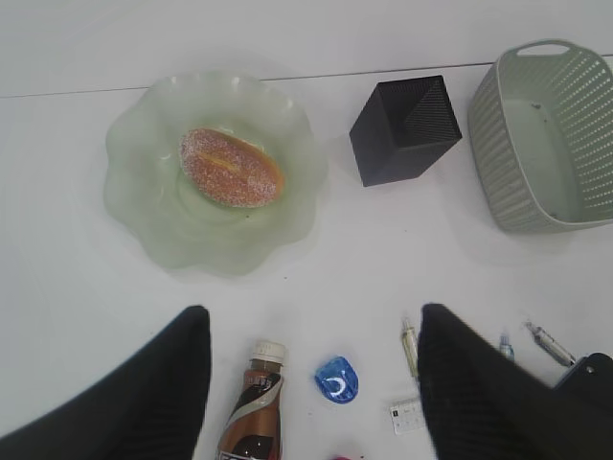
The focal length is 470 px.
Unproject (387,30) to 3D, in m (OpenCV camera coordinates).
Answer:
(0.105, -0.240, 0.619)

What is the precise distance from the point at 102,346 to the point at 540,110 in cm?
58.9

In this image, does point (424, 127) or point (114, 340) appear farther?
point (424, 127)

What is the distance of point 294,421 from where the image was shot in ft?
1.519

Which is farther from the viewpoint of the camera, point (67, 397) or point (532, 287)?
point (532, 287)

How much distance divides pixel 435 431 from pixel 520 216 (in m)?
0.449

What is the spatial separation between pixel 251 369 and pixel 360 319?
13.0 centimetres

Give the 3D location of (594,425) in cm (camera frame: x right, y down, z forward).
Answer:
(4.2, 3.1, 7.0)

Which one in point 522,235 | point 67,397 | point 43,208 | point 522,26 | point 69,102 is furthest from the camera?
point 522,26

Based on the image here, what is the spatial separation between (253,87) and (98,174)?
0.188 m

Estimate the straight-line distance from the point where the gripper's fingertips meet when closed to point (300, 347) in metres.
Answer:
0.378

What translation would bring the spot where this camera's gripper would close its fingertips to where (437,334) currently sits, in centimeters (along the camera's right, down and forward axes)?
(2.6, -0.5, -1.6)

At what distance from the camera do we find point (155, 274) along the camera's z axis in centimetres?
48.1

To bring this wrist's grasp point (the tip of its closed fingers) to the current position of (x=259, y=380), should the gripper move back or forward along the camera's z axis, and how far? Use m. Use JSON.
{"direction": "forward", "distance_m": 0.306}

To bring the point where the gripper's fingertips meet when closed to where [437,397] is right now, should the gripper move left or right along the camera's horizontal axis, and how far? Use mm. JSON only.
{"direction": "right", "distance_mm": 27}

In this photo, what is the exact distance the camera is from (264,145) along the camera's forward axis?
53.1 centimetres

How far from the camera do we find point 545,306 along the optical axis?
54.2 centimetres

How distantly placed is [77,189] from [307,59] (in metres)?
0.306

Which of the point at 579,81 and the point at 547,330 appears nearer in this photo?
the point at 547,330

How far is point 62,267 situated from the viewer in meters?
0.469

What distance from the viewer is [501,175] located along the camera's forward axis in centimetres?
51.8

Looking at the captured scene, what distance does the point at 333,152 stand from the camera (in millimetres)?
555

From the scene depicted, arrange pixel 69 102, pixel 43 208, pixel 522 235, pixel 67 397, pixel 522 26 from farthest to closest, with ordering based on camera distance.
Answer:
pixel 522 26 → pixel 522 235 → pixel 69 102 → pixel 43 208 → pixel 67 397

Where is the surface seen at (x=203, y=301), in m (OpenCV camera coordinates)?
(-0.106, 0.089, 0.481)

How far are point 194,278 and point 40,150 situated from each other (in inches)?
8.29

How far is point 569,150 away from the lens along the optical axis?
1.975 ft

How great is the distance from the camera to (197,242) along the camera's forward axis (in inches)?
18.97
